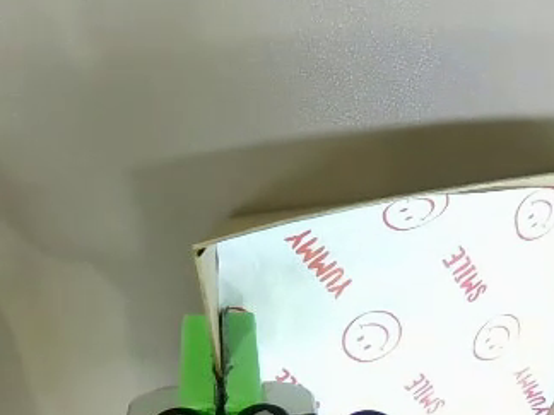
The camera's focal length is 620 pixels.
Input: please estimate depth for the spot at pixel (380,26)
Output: approximately 5.6 inches
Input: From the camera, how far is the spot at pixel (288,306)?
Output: approximately 6.2 inches
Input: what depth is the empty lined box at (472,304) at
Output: approximately 6.7 inches
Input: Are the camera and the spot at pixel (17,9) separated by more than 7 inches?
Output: nope
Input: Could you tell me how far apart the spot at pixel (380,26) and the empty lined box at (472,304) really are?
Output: approximately 3.2 inches
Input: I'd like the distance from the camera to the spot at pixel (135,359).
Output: approximately 6.6 inches
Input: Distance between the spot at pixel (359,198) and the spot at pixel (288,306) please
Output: approximately 1.3 inches
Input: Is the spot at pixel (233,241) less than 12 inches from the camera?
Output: yep
